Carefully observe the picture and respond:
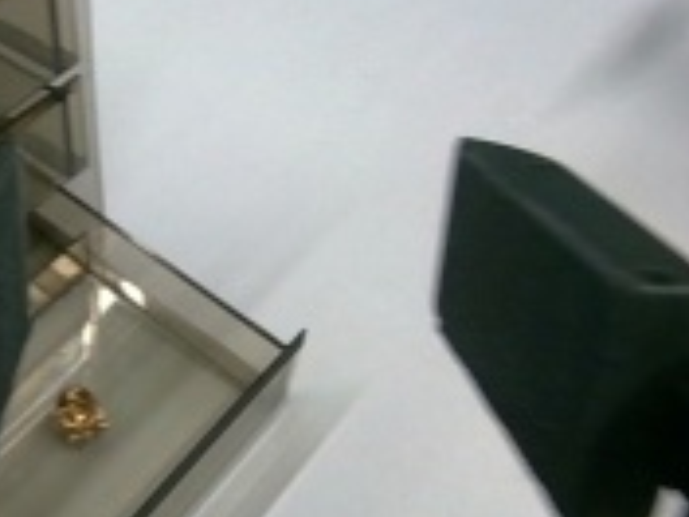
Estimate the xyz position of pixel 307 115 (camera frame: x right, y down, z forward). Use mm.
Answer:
(-14, -50, 298)

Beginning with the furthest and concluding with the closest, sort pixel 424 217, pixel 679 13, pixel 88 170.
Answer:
pixel 679 13 → pixel 424 217 → pixel 88 170

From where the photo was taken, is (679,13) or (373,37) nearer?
(373,37)

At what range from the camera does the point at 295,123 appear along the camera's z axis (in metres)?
0.296

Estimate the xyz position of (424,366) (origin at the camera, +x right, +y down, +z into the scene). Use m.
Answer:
(0.020, 0.029, 0.241)

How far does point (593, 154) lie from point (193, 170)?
0.444 ft

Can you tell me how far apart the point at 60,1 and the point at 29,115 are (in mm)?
27

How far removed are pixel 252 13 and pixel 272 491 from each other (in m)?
0.197

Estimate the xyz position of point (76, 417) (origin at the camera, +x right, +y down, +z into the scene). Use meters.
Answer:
(-0.066, 0.040, 0.203)

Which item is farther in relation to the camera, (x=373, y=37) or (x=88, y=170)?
(x=373, y=37)

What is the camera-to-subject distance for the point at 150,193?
265 mm

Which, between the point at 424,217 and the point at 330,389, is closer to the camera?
the point at 330,389

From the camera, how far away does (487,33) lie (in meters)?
0.344

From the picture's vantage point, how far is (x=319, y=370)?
0.235 m

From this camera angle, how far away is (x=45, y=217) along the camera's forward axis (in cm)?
21.6

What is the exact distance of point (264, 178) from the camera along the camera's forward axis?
0.276 meters

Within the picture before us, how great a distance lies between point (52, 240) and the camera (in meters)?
0.232

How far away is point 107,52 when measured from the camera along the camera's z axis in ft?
0.998

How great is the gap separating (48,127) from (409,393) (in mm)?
117

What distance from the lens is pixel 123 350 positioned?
0.224 m

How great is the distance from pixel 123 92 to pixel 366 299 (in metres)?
0.116

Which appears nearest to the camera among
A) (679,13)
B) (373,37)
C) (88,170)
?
(88,170)

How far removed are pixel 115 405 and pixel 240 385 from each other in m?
0.033
